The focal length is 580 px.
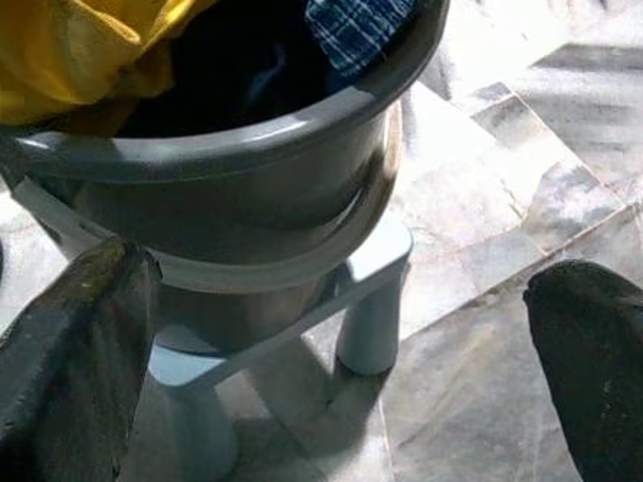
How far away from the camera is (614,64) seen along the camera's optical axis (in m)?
1.08

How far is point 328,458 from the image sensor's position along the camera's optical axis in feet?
2.25

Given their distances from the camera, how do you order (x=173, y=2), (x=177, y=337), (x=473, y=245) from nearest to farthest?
1. (x=173, y=2)
2. (x=177, y=337)
3. (x=473, y=245)

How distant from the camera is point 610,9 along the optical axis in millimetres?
1157

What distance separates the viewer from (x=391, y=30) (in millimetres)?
250

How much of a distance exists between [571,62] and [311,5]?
0.97 m

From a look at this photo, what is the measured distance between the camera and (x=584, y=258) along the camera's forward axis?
861 millimetres

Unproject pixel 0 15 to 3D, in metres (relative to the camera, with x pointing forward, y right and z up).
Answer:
(0.206, -0.114, 0.080)

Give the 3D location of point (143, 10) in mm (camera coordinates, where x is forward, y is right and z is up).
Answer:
(238, -72, 93)

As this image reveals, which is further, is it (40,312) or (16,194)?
(16,194)

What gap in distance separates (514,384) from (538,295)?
2.305 ft

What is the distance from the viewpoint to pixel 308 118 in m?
0.26

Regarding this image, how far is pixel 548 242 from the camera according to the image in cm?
87.1

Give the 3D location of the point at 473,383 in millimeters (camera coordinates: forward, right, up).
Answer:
(747, 196, -185)

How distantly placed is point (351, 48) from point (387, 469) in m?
0.56

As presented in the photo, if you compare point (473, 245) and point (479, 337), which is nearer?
point (479, 337)

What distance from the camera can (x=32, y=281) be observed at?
0.81 meters

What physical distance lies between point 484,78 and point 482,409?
59.3 cm

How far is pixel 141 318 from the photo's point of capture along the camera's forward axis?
9.2cm

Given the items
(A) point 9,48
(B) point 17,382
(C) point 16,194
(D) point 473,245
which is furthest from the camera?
(D) point 473,245

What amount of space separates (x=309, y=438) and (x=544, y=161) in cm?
57.9

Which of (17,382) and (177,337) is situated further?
(177,337)

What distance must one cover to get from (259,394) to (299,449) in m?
0.09
